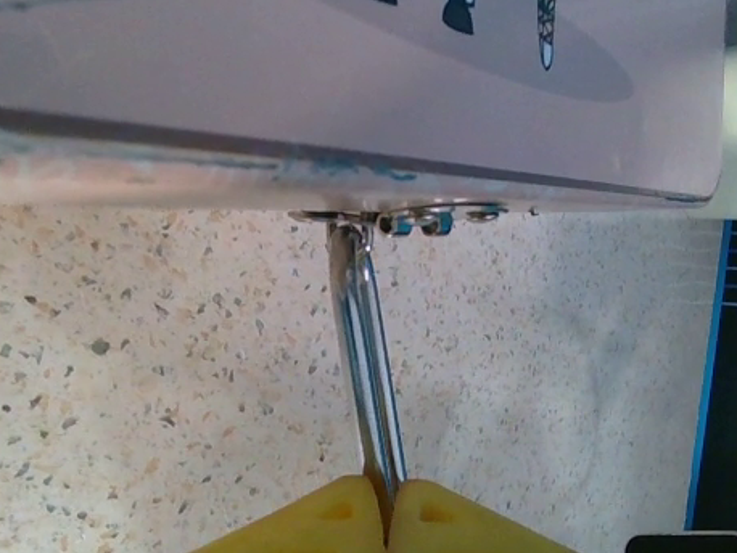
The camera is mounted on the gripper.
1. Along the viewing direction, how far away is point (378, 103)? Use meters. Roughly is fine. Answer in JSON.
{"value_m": 0.07}
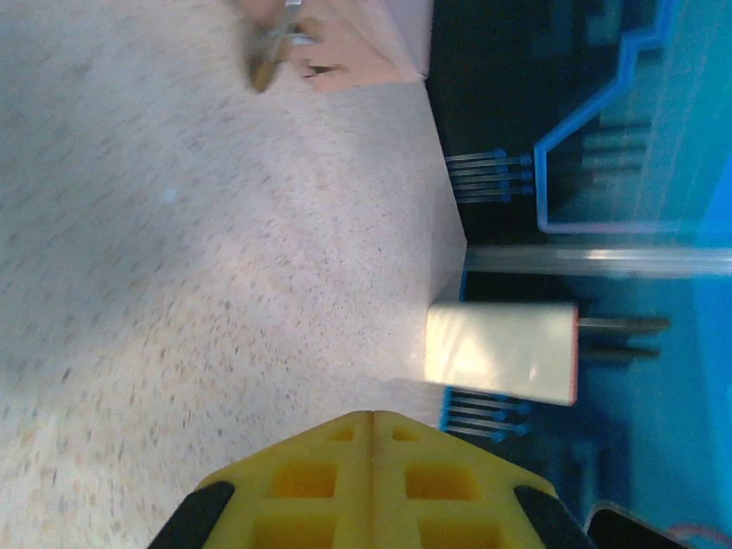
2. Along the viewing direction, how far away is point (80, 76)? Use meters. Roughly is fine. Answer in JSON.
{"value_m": 0.18}
